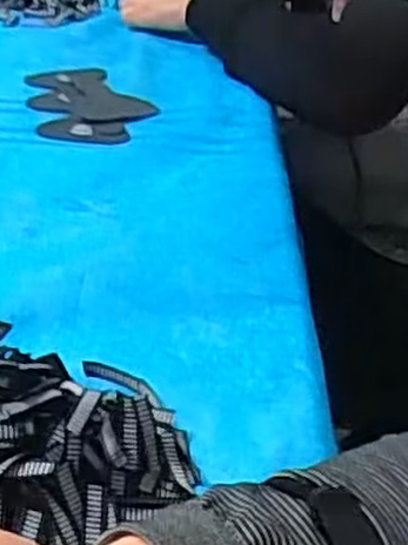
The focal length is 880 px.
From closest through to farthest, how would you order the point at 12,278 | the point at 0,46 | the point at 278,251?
the point at 12,278, the point at 278,251, the point at 0,46

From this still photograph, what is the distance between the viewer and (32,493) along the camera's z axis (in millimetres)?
368

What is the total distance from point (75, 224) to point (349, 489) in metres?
0.33

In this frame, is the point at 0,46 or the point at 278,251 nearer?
the point at 278,251

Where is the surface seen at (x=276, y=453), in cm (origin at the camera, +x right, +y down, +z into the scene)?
(3.5, 8.9, 42.9)

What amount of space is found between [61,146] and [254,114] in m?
0.18

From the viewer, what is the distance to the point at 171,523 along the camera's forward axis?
270 mm

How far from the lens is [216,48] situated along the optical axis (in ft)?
2.92

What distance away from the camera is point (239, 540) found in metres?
0.27

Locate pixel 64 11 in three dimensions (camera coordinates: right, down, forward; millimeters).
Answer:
(-154, -284, 981)

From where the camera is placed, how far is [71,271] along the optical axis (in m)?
0.54

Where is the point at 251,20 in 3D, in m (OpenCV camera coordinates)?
(0.041, -0.226, 0.830)

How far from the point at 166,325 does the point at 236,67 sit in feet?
1.33

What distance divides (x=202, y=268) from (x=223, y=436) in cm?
14.8

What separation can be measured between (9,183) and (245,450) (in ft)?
1.04

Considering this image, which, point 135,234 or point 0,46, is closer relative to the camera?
point 135,234

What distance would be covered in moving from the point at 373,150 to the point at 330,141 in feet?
0.14

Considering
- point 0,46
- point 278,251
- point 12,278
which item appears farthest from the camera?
point 0,46

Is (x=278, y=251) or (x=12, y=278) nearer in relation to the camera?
(x=12, y=278)

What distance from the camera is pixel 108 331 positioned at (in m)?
0.51

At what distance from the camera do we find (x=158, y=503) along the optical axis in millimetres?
394

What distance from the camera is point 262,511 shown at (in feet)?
0.95

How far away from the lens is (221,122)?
774 mm
